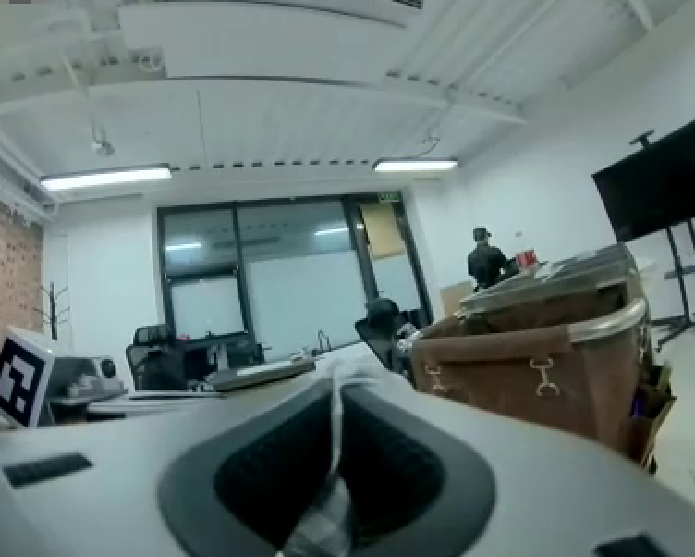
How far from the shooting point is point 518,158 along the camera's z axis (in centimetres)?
311.3

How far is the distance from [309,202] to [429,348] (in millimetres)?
3616

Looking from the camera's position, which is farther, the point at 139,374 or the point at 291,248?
the point at 291,248

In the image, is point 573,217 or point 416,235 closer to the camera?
point 573,217

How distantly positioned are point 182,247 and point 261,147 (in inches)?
62.89

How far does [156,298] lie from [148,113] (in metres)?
1.91

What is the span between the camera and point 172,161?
254.5 cm

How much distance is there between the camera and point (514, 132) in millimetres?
3052

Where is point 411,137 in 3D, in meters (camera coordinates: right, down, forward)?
(0.834, -1.772, 3.224)

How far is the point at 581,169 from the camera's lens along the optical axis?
2.46m

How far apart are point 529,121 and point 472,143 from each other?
905 millimetres

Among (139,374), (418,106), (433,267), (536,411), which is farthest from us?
(433,267)

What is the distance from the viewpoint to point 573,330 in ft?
1.02

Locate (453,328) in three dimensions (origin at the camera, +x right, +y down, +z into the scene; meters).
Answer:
(0.265, 0.129, 0.682)

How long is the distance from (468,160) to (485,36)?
2.26 meters

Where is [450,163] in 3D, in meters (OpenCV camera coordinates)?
(1.284, -1.383, 3.140)

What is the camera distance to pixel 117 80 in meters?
1.21

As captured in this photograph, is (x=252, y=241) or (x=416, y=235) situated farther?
(x=416, y=235)

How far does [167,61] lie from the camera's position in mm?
1084

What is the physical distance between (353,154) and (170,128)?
86.38 inches

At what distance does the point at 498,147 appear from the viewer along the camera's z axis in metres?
3.33

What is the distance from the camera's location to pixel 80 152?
1.87 metres

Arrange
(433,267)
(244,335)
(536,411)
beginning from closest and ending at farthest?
(536,411), (244,335), (433,267)
